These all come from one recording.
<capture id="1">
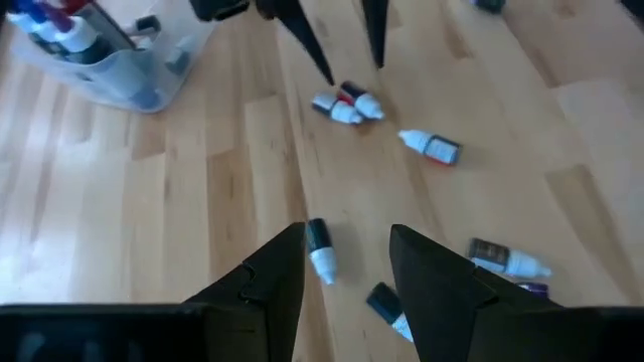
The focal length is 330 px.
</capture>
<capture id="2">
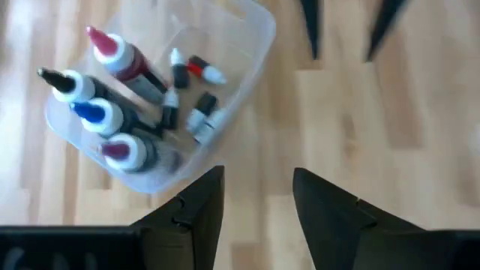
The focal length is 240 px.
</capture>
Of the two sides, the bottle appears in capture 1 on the right.
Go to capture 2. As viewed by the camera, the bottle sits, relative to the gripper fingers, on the left.
